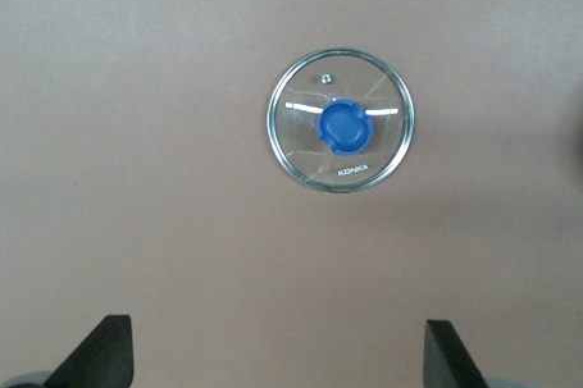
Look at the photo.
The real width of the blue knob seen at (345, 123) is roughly 6.1 cm.
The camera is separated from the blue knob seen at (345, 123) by 55.4 cm.
